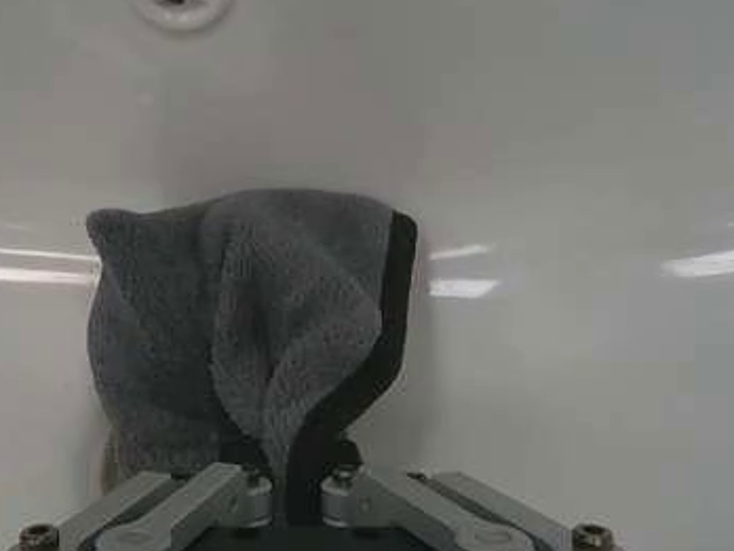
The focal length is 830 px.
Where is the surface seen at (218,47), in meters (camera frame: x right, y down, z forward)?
(-0.040, -0.062, 0.218)

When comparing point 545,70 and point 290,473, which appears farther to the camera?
point 545,70

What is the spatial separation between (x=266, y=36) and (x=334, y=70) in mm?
20

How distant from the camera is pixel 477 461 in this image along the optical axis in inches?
9.13

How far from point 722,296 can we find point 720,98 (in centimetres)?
5.3

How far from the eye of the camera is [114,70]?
0.222 meters

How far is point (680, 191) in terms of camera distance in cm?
22.7

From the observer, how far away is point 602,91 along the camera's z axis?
21.8 cm

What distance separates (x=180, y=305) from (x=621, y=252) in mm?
120

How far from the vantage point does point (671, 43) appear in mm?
210

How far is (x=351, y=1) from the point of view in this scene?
209 millimetres

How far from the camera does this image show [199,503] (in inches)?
5.39

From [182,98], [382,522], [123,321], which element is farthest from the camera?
[182,98]

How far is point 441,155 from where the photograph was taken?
0.764ft

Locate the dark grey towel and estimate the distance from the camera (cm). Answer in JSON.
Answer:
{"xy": [245, 324], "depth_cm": 19.2}

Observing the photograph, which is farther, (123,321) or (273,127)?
(273,127)

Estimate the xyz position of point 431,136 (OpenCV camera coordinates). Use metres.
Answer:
(0.017, -0.038, 0.230)

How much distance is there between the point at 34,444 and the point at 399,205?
13.1cm
